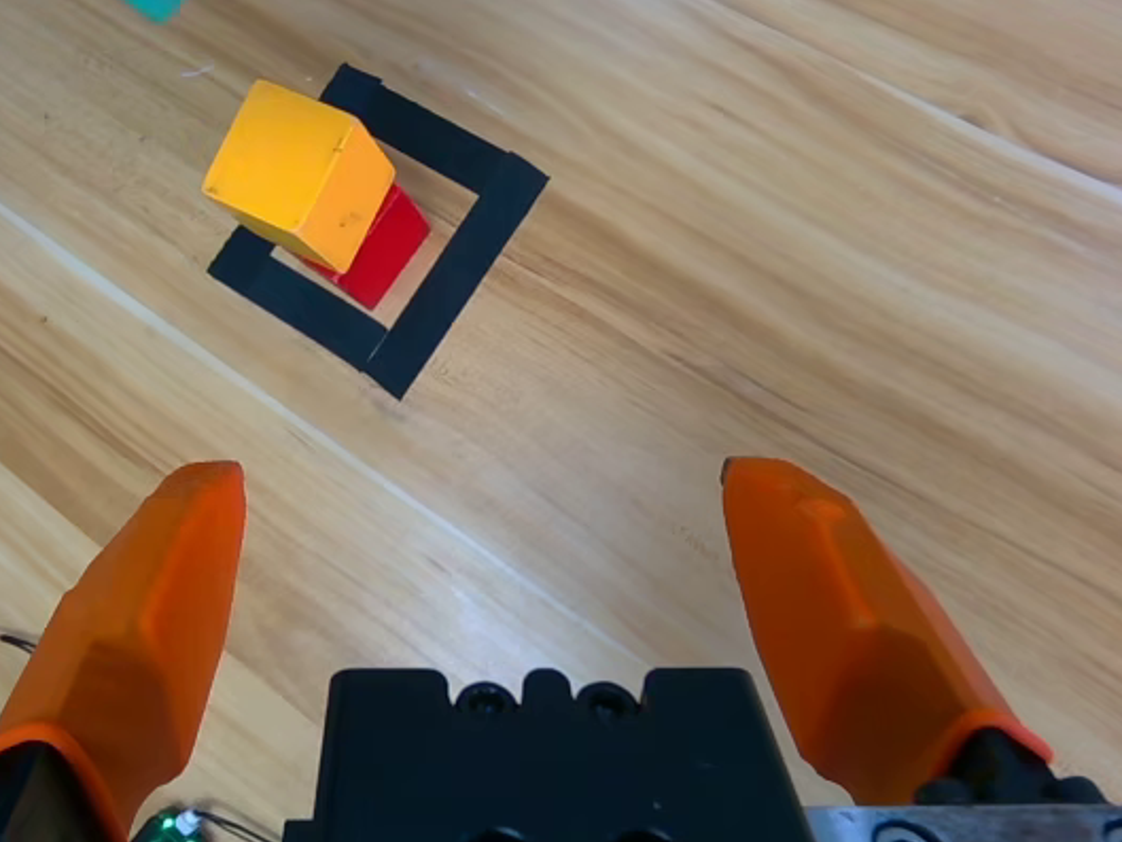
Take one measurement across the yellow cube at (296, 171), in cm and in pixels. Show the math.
True span ≈ 5.4 cm
Endpoints: (225, 135), (378, 212)
Apparent span = √((378 − 225)² + (212 − 135)²) = 171 px
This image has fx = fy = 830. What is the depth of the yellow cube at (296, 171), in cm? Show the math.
Distance = focal length × true span / apparent span = 830 × 5.4 / 171 = 26.2 cm
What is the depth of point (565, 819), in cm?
6.9
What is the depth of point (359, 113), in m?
0.337
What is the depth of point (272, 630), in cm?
32.1
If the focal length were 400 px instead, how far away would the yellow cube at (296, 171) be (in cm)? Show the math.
Distance = focal length × true span / apparent span = 400 × 5.4 / 171 = 12.6 cm
